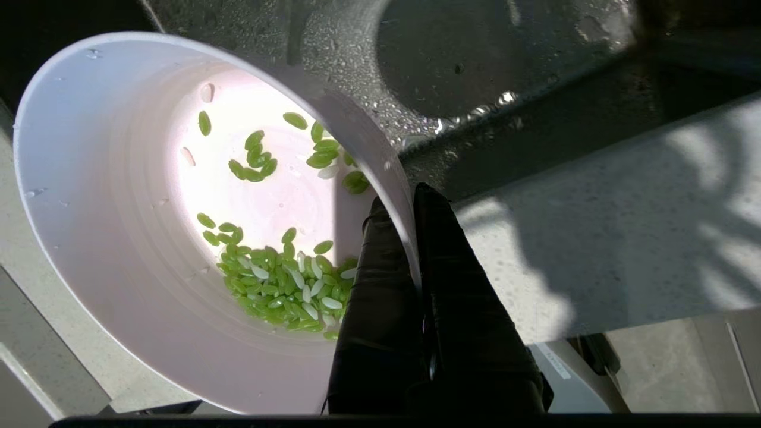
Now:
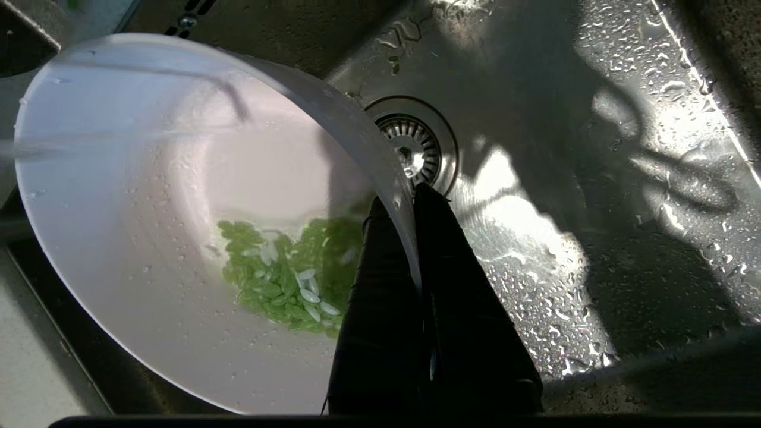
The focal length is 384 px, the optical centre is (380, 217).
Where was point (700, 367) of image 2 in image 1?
[535, 112]
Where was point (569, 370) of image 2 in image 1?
[441, 130]
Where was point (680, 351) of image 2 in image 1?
[523, 99]
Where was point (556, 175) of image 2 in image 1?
out of view
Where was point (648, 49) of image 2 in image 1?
out of view
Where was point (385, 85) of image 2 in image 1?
out of view
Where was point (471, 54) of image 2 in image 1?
out of view
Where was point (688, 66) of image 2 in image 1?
out of view
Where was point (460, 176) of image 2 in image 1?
out of view
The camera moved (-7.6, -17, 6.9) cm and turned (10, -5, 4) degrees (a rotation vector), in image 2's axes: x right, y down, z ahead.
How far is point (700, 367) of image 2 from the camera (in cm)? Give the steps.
In image 1: (535, 112)
Lens distortion: small
Without the rotation = (535, 112) rotated by (-10, 5, -4) degrees = (564, 167)
Parallax in y = 167 − 367 = -200 px
Pixels from centre = 167 − 217 = -50 px
Depth = (focal length × move down − pixels from centre × move ahead) ÷ parallax = (384 × (-17) − (-50) × 6.9) ÷ (-200) = (-6528 − (-345)) ÷ (-200) = -6183 ÷ (-200) = 30.9 cm
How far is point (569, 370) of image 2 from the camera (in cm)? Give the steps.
In image 1: (441, 130)
Lens distortion: small
Without the rotation = (441, 130) rotated by (-10, 5, -4) degrees = (470, 192)
Parallax in y = 192 − 370 = -178 px
Pixels from centre = 192 − 217 = -25 px
Depth = (focal length × move down − pixels from centre × move ahead) ÷ parallax = (384 × (-17) − (-25) × 6.9) ÷ (-178) = (-6528 − (-172.5)) ÷ (-178) = -6355.5 ÷ (-178) = 35.7 cm
